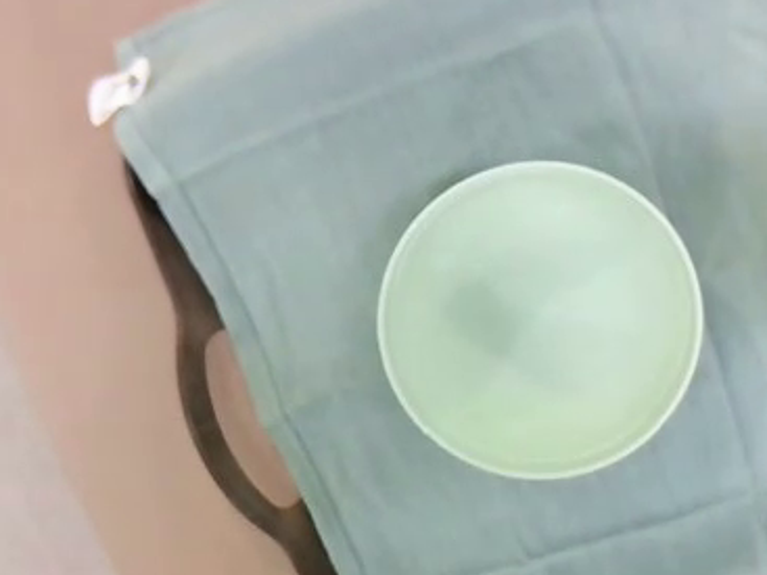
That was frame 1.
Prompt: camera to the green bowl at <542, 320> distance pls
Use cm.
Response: 30.5 centimetres

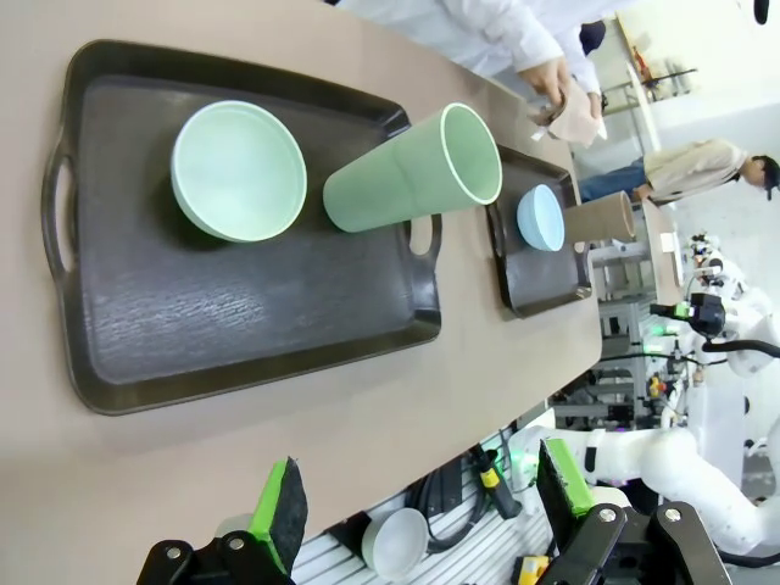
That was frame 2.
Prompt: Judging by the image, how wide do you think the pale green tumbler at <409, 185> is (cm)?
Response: 7.5 centimetres

